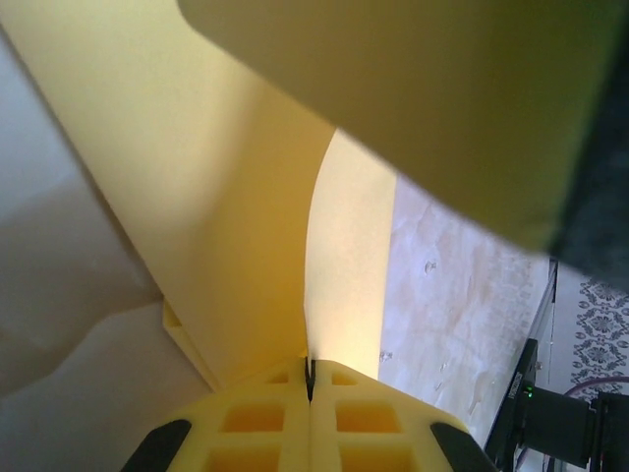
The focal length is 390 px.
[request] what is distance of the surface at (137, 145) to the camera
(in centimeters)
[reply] 6.1cm
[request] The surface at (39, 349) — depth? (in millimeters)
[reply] 61mm
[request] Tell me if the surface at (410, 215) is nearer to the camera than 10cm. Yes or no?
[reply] no
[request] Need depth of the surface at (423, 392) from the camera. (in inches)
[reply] 7.8in
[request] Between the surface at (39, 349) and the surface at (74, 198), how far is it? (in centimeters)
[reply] 2.5cm
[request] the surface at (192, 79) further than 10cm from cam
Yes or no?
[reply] no
